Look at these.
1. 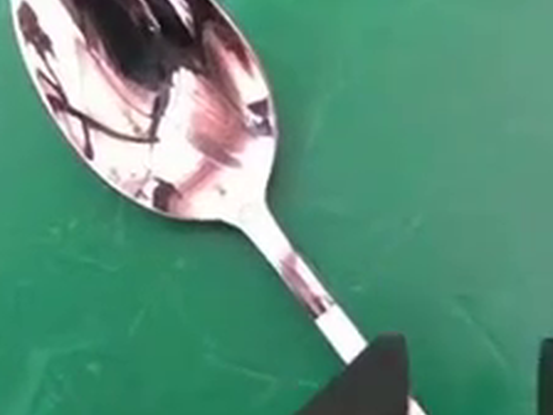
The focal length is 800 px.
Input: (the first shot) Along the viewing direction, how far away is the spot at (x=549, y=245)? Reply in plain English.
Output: Depth: 13.8 centimetres.
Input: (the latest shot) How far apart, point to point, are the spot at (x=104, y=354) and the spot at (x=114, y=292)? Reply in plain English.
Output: roughly 1.1 centimetres
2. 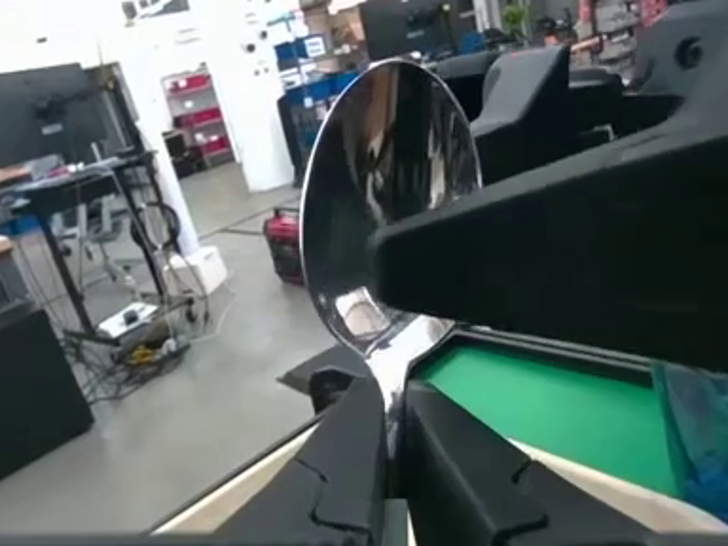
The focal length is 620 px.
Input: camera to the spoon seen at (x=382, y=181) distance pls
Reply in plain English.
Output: I'd say 11.7 centimetres.
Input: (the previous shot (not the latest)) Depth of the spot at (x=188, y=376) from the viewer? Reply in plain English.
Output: 14.1 centimetres from the camera.
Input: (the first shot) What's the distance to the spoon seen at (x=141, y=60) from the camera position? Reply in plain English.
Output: Around 13.8 centimetres.
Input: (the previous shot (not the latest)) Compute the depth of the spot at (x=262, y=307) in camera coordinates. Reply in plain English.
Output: 14.0 centimetres from the camera.
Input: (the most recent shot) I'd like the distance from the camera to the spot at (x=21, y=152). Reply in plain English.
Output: I'd say 308.0 centimetres.
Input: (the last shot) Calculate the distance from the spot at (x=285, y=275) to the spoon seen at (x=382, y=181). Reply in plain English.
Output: Looks like 387.5 centimetres.
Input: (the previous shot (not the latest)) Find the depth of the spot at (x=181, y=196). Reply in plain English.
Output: Its depth is about 13.8 centimetres.
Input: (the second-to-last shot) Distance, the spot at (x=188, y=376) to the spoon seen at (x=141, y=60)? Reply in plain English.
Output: That's roughly 5.4 centimetres.
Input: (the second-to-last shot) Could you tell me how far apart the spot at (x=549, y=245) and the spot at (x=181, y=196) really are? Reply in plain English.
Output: Estimated: 6.5 centimetres.
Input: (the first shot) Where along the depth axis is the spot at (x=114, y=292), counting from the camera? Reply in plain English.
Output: Somewhere near 14.6 centimetres.
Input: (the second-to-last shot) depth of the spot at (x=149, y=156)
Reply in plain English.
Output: It's about 13.7 centimetres away.
